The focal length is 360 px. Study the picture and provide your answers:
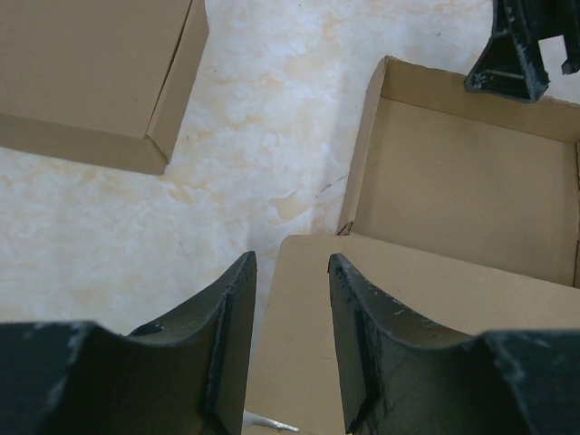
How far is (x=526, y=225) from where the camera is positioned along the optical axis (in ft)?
1.237

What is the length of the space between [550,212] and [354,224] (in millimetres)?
218

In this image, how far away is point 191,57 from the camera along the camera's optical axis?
382mm

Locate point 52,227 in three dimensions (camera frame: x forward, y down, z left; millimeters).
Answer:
(352, 9, 244)

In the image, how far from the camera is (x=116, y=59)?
0.337 meters

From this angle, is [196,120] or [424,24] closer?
[196,120]

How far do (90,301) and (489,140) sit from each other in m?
0.458

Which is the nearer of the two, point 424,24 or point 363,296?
point 363,296

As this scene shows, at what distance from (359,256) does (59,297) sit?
0.285m

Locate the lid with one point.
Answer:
[409, 298]

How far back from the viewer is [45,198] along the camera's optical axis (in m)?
0.360

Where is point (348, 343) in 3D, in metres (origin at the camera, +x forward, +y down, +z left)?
(0.100, 0.035, -0.015)

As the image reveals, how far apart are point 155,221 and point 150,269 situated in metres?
0.049

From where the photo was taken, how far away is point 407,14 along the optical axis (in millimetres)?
449

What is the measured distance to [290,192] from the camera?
37.4cm

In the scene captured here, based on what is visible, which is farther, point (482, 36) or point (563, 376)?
point (482, 36)

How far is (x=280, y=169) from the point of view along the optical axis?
0.381 metres

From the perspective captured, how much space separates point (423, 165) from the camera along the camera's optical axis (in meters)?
0.391
